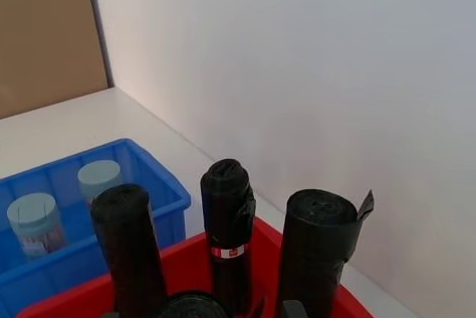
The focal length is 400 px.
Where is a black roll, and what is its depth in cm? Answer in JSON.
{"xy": [122, 219], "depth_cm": 27.0}
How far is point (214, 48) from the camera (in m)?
0.503
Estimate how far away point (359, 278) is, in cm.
42.4
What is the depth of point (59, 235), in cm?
42.6
